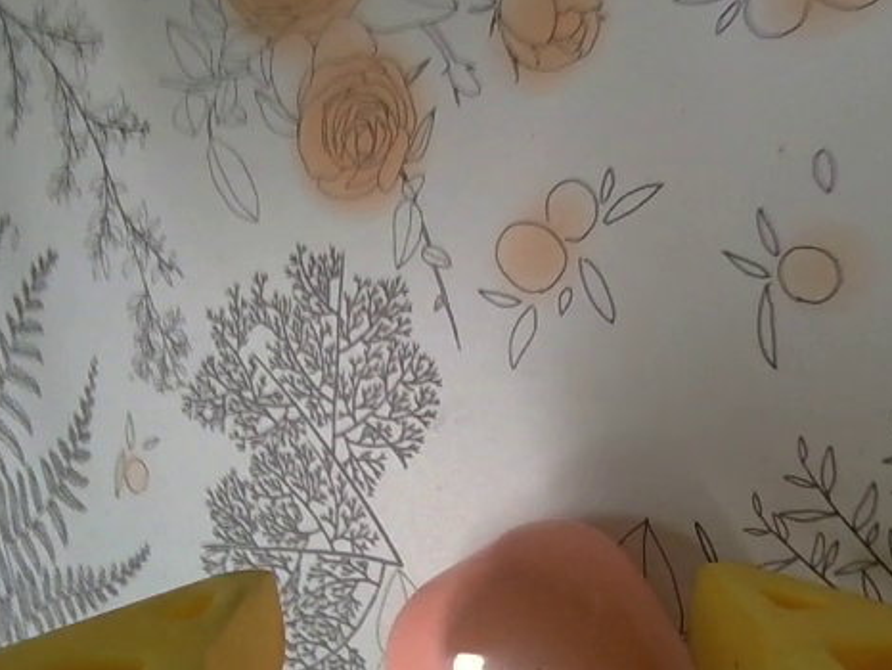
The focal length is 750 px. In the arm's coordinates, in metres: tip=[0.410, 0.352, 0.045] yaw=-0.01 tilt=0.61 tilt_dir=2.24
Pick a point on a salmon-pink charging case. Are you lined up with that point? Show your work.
Salmon-pink charging case: pixel (550, 663)
Where the gripper would land, going straight down: (517, 577)
Gap right in the picture ≈ 0.005 m
Gap up in the picture ≈ -0.010 m
Picture right, in the arm's axes = (cos(yaw), sin(yaw)) = (cos(-0.01), sin(-0.01)) = (1.000, -0.010)
Picture up, in the arm's axes = (-sin(yaw), cos(yaw)) = (0.010, 1.000)
Move = gap right × picture right + gap up × picture up = 0.005 × (1.000, -0.010) + (-0.010) × (0.010, 1.000) = (0.005, -0.010) m
New position = tip + move = (0.410, 0.352) + (0.005, -0.010) = (0.415, 0.342) m
Length of the move = √(0.005² + (-0.010)²) = 0.011 m
Lined up (within 0.02 m)? 0.011 < 0.02, so yes
